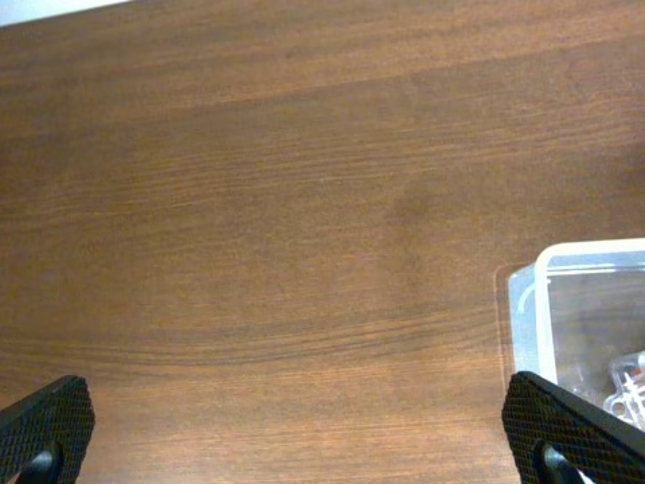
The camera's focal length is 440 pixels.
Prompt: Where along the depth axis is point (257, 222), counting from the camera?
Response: It's about 434 millimeters away.

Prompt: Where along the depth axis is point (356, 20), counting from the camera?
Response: It's about 465 millimeters away.

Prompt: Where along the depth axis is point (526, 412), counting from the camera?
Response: It's about 89 millimeters away.

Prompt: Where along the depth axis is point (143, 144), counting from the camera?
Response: It's about 460 millimeters away.

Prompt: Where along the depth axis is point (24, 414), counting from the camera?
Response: It's about 71 millimeters away.

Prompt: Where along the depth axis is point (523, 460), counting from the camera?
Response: It's about 91 millimeters away.

